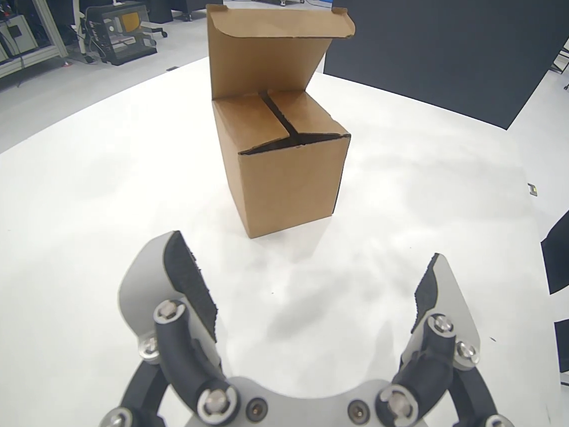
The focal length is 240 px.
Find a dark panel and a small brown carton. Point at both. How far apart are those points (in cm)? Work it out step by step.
Dark panel: pixel (445, 41), depth ~ 73.1 cm
Small brown carton: pixel (287, 178), depth ~ 17.4 cm
Gap across the image ~ 76.9 cm
Depth gap = 73.1 - 17.4 = 55.7 cm
Total distance = sqrt(gap across the image**2 + depth gap**2) = sqrt(76.9**2 + 55.7**2) = 95.0 cm
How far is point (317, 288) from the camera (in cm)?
18.5
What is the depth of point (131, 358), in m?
0.145
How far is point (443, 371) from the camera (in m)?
0.065
